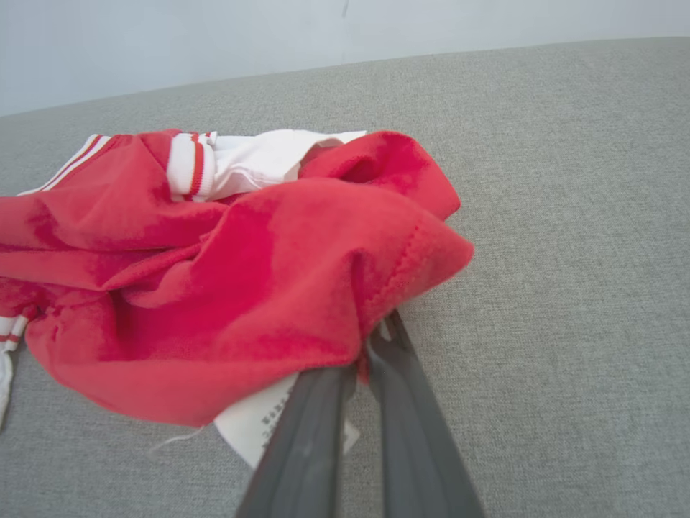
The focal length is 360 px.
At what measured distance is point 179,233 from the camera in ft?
0.48

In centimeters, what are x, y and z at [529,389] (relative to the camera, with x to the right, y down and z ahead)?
(7.7, 5.5, 14.2)

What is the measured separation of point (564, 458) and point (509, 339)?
4.9 cm

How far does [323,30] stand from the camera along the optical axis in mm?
465

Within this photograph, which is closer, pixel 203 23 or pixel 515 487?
pixel 515 487

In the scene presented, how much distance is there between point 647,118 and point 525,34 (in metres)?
0.30

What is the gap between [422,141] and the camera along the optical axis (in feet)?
0.78

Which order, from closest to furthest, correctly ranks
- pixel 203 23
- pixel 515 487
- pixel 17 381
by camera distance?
pixel 515 487 < pixel 17 381 < pixel 203 23

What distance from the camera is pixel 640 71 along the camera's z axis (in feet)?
0.87

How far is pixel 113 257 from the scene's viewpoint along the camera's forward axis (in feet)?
0.52

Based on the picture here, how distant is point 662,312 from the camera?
14.9cm

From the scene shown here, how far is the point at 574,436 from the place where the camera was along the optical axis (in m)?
0.13

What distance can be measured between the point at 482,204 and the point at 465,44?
0.38 m

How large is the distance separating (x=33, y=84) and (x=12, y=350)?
569 millimetres

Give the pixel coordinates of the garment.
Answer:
(223, 288)

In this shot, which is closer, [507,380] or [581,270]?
[507,380]

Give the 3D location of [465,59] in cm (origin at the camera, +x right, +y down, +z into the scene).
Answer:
(10.9, -18.2, 31.2)

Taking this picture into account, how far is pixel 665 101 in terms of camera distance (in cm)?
23.5
